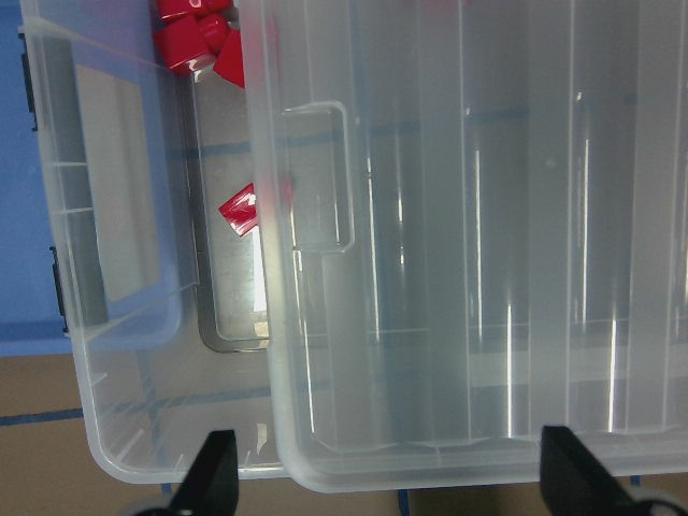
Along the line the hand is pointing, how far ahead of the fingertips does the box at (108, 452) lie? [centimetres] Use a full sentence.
Moving straight along its axis, the tool tip reaches the level of the box at (108, 452) after 13.4 centimetres.
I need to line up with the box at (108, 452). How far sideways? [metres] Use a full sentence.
Relative to the jaws, the side-to-side position of the box at (108, 452) is 0.159 metres left.
